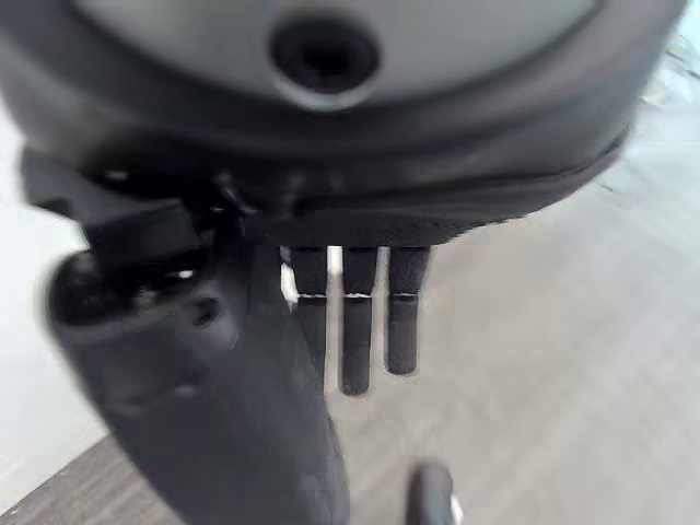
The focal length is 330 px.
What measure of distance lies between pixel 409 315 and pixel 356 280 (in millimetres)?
30

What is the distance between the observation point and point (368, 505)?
1.647 ft

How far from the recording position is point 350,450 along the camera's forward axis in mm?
534

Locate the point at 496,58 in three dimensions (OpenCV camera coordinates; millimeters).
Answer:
(20, -30, 45)

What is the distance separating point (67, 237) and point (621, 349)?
825mm

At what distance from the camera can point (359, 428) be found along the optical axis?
0.548 meters

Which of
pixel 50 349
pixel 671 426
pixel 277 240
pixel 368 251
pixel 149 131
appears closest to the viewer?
pixel 149 131

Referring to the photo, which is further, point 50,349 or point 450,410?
point 450,410

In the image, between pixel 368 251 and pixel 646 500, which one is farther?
pixel 646 500

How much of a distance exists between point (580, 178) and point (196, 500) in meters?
0.102

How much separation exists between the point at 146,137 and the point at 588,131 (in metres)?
0.075

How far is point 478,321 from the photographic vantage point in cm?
62.5

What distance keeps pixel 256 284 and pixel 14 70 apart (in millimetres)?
46

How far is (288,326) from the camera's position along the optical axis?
76mm

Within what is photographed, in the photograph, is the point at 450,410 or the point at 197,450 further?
the point at 450,410

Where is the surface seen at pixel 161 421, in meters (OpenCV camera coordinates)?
(-0.035, 0.027, 0.061)

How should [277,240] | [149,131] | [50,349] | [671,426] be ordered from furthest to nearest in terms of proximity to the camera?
[671,426] → [50,349] → [277,240] → [149,131]

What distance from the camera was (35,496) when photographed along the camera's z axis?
0.511 metres

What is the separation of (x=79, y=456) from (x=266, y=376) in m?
0.686

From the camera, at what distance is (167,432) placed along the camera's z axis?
62 mm

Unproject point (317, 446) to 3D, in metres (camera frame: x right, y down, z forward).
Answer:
(-0.008, 0.041, 0.081)

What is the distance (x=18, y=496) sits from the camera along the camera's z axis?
50.6cm

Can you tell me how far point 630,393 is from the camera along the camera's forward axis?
0.565 meters
